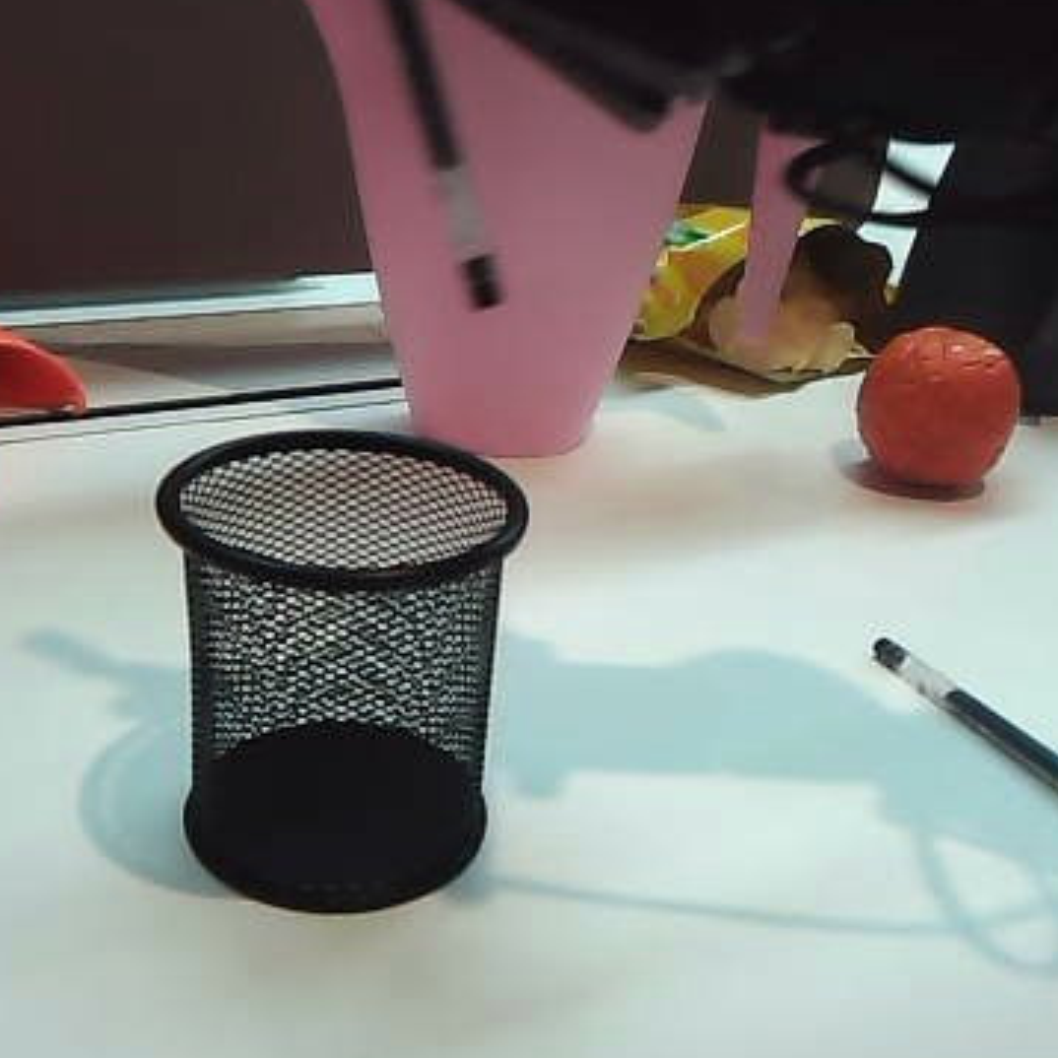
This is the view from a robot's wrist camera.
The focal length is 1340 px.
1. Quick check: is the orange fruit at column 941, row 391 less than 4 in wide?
yes
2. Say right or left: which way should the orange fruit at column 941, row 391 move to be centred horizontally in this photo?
left
